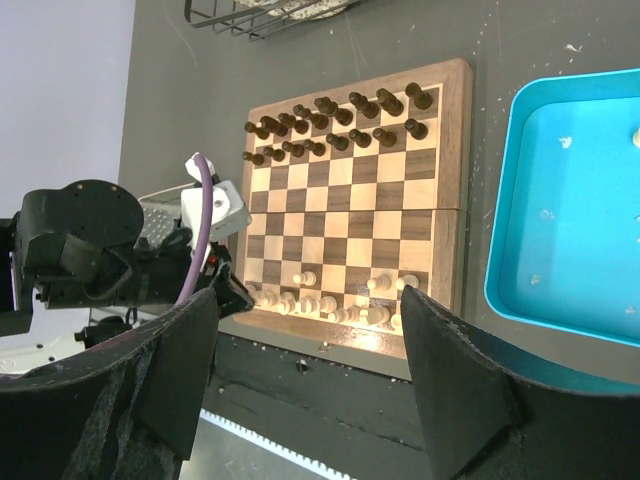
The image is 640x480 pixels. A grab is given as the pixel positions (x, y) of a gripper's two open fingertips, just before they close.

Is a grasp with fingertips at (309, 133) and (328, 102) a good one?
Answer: No

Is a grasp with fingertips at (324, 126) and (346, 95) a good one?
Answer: Yes

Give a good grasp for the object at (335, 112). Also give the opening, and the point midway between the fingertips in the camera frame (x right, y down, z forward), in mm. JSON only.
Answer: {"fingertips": [[330, 135], [341, 87]], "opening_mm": 52, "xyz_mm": [17, -139, 414]}

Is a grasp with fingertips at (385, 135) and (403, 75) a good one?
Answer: Yes

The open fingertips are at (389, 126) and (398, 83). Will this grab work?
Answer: Yes

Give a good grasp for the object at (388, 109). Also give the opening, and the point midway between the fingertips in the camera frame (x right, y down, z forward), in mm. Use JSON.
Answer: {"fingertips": [[388, 131], [399, 79]], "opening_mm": 52, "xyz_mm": [74, -137, 389]}

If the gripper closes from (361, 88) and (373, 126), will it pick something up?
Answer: Yes

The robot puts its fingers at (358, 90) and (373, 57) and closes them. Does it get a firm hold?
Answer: No

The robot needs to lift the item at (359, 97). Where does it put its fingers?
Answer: [[367, 85], [368, 130]]

